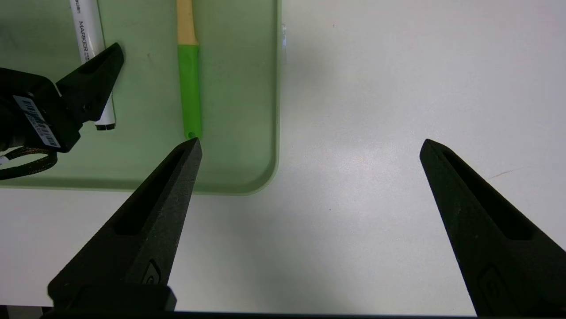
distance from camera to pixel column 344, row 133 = 9.8 inches
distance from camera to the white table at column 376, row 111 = 9.5 inches
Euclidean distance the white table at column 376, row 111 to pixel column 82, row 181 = 10.7 inches
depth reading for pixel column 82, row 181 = 10.4 inches
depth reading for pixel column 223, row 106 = 9.6 inches
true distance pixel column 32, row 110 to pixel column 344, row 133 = 8.4 inches
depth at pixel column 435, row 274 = 11.1 inches
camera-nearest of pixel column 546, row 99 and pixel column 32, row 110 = pixel column 32, row 110
